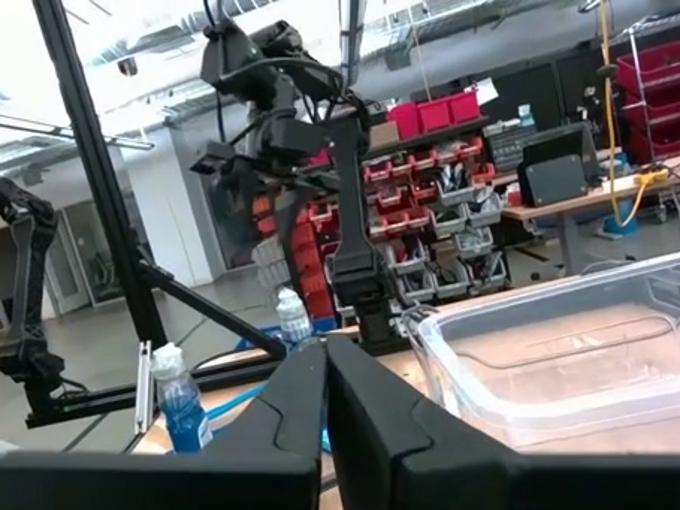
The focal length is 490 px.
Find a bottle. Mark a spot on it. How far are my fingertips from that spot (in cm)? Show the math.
Where the fingertips would meet: at (318, 354), depth ≈ 10.9 cm
Bottle: at (177, 389), depth ≈ 46.4 cm
Ahead = object depth − fingertip depth = 46.4 − 10.9 = 35.5 cm
Right of the fingertips ≈ -10.1 cm
Down from the fingertips ≈ 9.4 cm
Straight-line distance = √(ahead² + right² + down²) = √(35.5² + (-10.1)² + 9.4²) = 38.1 cm
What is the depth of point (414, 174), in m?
2.293
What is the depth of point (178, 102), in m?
5.027
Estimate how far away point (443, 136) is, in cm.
220.6
